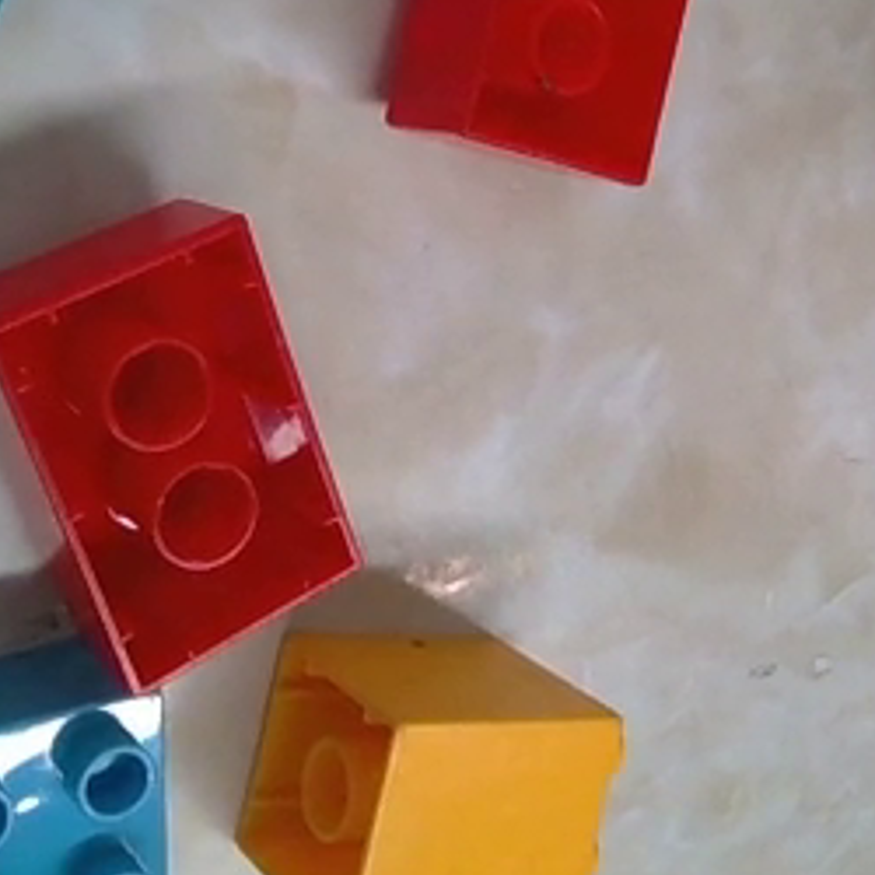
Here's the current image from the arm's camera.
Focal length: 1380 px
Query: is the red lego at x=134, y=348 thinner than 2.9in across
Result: Yes.
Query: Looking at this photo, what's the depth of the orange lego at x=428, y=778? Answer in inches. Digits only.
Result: 6.8
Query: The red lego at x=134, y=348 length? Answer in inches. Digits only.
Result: 2.0
